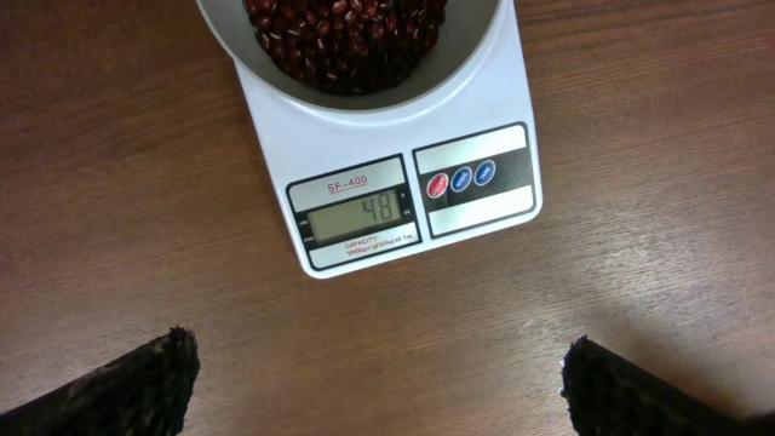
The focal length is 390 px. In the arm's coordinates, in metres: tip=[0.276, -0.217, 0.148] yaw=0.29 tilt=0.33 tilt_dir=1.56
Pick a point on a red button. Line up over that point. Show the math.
Red button: pixel (440, 182)
Where the gripper would land: (363, 242)
Gap right in the picture ≈ 0.045 m
Gap up in the picture ≈ 0.036 m
Picture right, in the arm's axes = (cos(yaw), sin(yaw)) = (cos(0.29), sin(0.29)) = (0.958, 0.286)
Picture up, in the arm's axes = (-sin(yaw), cos(yaw)) = (-0.286, 0.958)
Move = gap right · picture right + gap up · picture up = 0.045 · (0.958, 0.286) + 0.036 · (-0.286, 0.958) = (0.033, 0.047) m
New position = tip + move = (0.276, -0.217) + (0.033, 0.047) = (0.309, -0.170) m
Distance to move = √(0.033² + 0.047²) = 0.057 m
Lined up to begin with (within 0.02 m)? 0.057 ≥ 0.02, so no
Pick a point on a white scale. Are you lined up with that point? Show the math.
White scale: pixel (413, 183)
Where the gripper would land: (363, 242)
Gap right in the picture ≈ 0.029 m
Gap up in the picture ≈ 0.035 m
Picture right, in the arm's axes = (cos(yaw), sin(yaw)) = (cos(0.29), sin(0.29)) = (0.958, 0.286)
Picture up, in the arm's axes = (-sin(yaw), cos(yaw)) = (-0.286, 0.958)
Move = gap right · picture right + gap up · picture up = 0.029 · (0.958, 0.286) + 0.035 · (-0.286, 0.958) = (0.018, 0.042) m
New position = tip + move = (0.276, -0.217) + (0.018, 0.042) = (0.294, -0.175) m
Distance to move = √(0.018² + 0.042²) = 0.046 m
Lined up (within 0.02 m)? 0.046 ≥ 0.02, so no
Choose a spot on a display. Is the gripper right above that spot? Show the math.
Display: pixel (372, 212)
Where the gripper would land: (363, 242)
Gap right in the picture ≈ 0.005 m
Gap up in the picture ≈ 0.018 m
Picture right, in the arm's axes = (cos(yaw), sin(yaw)) = (cos(0.29), sin(0.29)) = (0.958, 0.286)
Picture up, in the arm's axes = (-sin(yaw), cos(yaw)) = (-0.286, 0.958)
Move = gap right · picture right + gap up · picture up = 0.005 · (0.958, 0.286) + 0.018 · (-0.286, 0.958) = (0.000, 0.019) m
New position = tip + move = (0.276, -0.217) + (0.000, 0.019) = (0.276, -0.198) m
Distance to move = √(0.000² + 0.019²) = 0.019 m
Lined up (within 0.02 m)? 0.019 < 0.02, so yes
